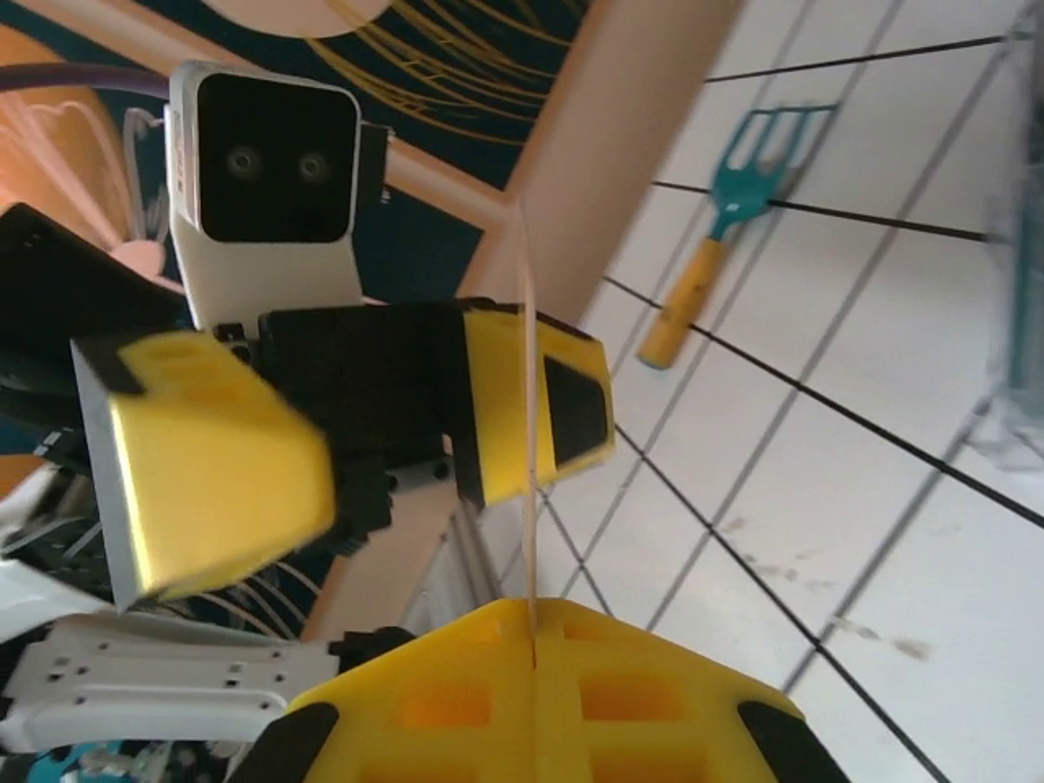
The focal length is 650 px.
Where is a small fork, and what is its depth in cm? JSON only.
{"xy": [713, 253], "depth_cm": 45.8}
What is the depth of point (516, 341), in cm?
17.1
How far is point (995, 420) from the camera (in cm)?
26.5
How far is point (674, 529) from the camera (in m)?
0.421
